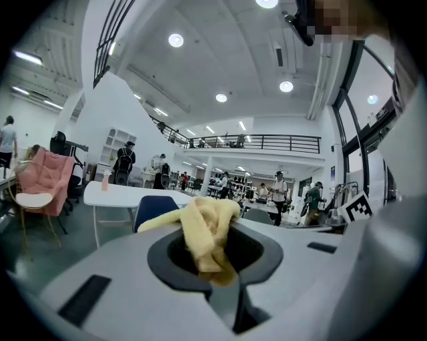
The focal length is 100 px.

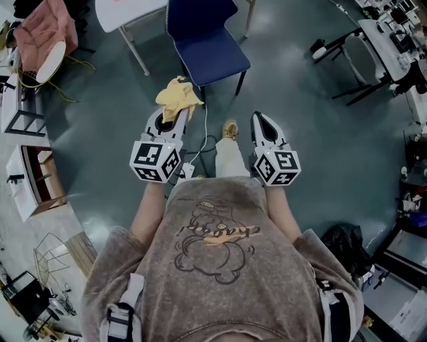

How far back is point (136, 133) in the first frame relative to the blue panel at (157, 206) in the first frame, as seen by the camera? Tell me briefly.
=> Looks like 7.4 feet.
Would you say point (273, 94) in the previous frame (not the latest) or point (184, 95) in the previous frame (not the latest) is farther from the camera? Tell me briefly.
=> The more distant is point (184, 95) in the previous frame (not the latest).
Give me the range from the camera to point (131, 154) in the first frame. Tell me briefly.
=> Approximately 7.5 feet.
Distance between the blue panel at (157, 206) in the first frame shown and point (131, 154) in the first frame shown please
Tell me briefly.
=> approx 8.2 feet
